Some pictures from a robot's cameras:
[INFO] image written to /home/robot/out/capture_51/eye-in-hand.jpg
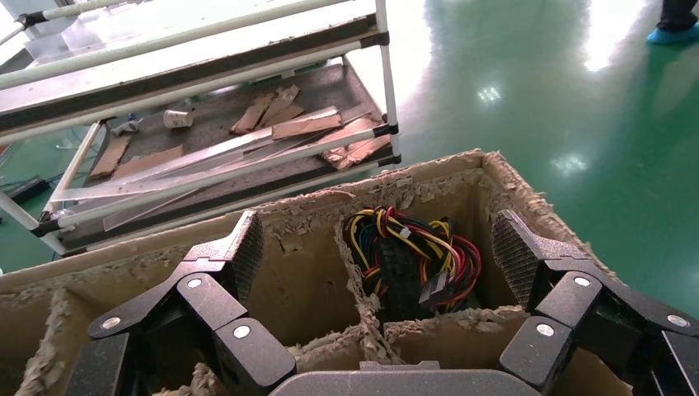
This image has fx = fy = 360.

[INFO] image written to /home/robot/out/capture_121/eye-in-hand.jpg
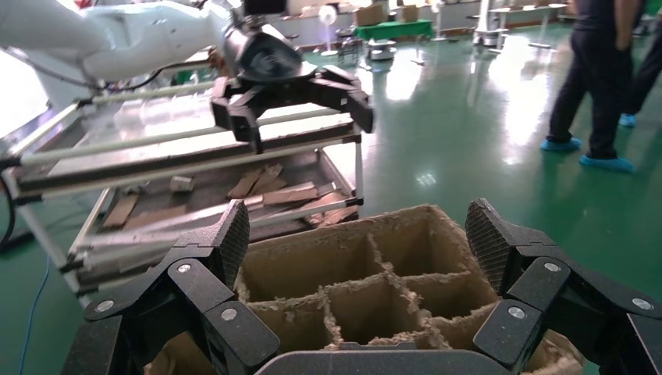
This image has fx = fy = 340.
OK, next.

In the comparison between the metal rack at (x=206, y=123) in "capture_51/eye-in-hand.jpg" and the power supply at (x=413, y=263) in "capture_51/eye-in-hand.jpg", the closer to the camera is the power supply.
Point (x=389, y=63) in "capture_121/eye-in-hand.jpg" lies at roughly 18 ft from the camera.
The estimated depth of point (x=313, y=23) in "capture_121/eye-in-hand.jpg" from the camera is 21 ft.
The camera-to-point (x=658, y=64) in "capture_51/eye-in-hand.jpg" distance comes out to 6 ft.
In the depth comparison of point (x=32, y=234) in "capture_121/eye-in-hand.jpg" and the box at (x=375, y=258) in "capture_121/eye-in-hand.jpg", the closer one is the box at (x=375, y=258) in "capture_121/eye-in-hand.jpg".
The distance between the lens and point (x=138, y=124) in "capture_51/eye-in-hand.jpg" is 5 ft.
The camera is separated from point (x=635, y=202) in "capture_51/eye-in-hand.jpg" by 4 ft.
